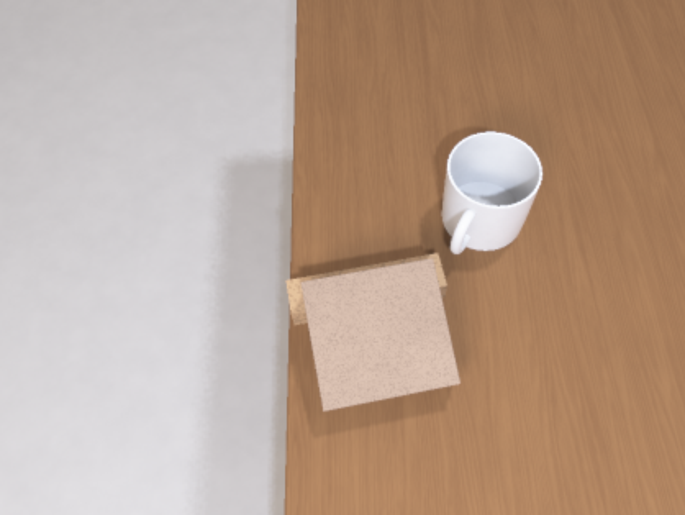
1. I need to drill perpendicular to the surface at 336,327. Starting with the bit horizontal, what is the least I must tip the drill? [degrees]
74°
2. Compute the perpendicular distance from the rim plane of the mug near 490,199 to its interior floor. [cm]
6.9 cm
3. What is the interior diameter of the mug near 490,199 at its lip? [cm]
7.8 cm
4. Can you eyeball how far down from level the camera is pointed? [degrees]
60°
